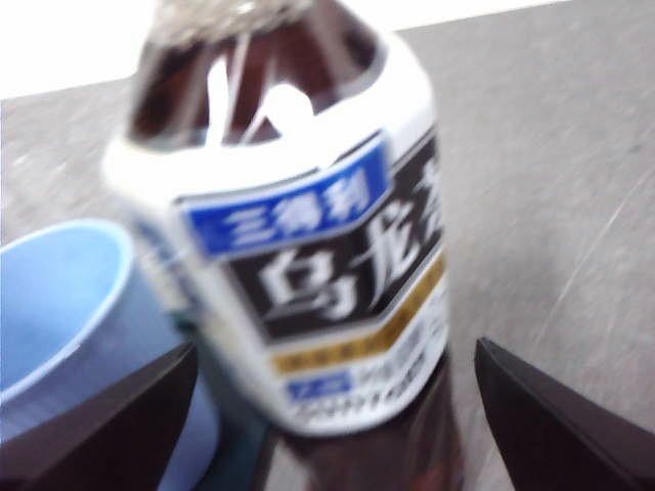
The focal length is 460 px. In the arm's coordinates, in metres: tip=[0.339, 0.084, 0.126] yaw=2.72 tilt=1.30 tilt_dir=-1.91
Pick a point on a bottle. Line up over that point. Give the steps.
Bottle: at (307, 236)
Where the gripper would land: (339, 354)
Offset right in the image ≈ 0.010 m, after correcting for the viewing angle (in raw pixels, the point is left of the landing spot)
Offset up in the image ≈ -0.022 m, after correcting for the viewing angle (in raw pixels, the point is above the landing spot)
Image right, in the arm's axes = (cos(yaw), sin(yaw)) = (cos(2.72), sin(2.72)) = (-0.912, 0.409)
Image up, in the arm's axes = (-sin(yaw), cos(yaw)) = (-0.409, -0.912)
Move = offset right × image right + offset up × image up = 0.010 × (-0.912, 0.409) + (-0.022) × (-0.409, -0.912) = (0.000, 0.024) m
Goal = tip + move = (0.339, 0.084) + (0.000, 0.024) = (0.339, 0.108) m
Length of the move = √(0.000² + 0.024²) = 0.024 m
Lined up to begin with (within 0.02 m)? 0.024 ≥ 0.02, so no
